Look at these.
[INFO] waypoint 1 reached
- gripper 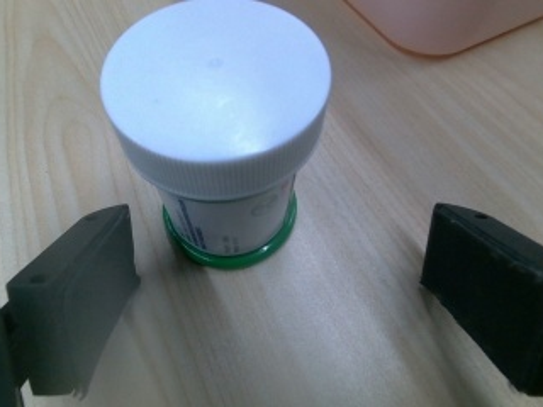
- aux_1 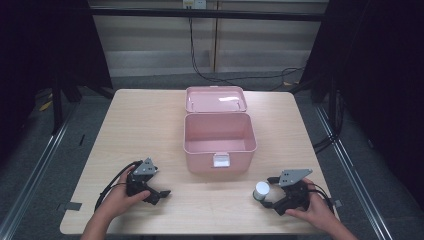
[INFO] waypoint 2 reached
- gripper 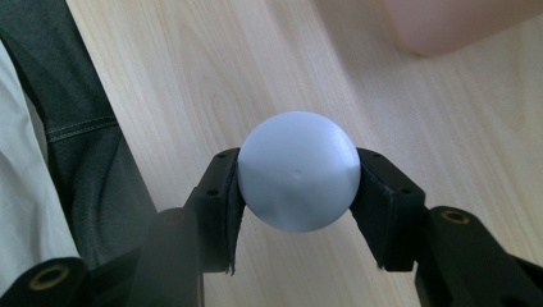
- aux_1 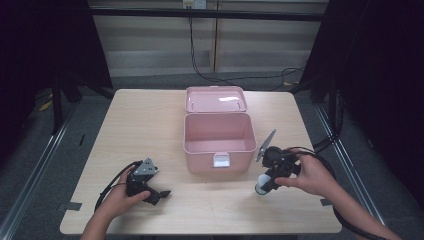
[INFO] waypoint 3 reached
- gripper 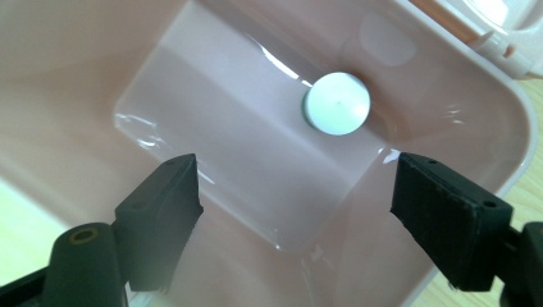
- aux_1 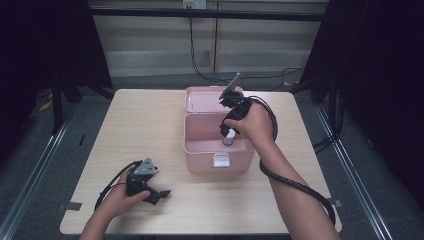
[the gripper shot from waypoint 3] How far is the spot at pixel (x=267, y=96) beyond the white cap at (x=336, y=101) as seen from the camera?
5.6 centimetres.
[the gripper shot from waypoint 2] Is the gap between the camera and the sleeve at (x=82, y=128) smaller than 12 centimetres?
nope
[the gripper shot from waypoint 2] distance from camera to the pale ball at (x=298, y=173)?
8.8 centimetres from the camera.
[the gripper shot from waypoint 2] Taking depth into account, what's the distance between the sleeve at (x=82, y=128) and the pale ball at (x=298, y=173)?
The distance is about 26.9 centimetres.
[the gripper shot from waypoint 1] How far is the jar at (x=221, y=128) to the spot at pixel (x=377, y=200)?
I'd say 7.2 centimetres.
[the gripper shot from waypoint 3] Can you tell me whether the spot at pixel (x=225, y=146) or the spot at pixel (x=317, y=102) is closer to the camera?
It looks like the spot at pixel (x=317, y=102) is nearer.
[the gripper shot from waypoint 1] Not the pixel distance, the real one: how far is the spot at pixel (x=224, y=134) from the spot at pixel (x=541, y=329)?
Straight line: 6.1 centimetres.
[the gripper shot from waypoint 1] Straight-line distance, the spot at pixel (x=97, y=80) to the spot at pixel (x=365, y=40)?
Close to 10.6 centimetres.
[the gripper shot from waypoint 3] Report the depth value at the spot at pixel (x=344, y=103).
I'd estimate 17.5 centimetres.
